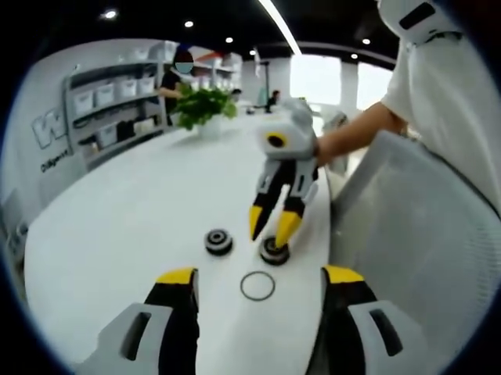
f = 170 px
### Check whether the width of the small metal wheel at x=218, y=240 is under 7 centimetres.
yes

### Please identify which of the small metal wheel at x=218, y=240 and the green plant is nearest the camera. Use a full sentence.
Between the green plant and the small metal wheel at x=218, y=240, the nearer to the camera turns out to be the small metal wheel.

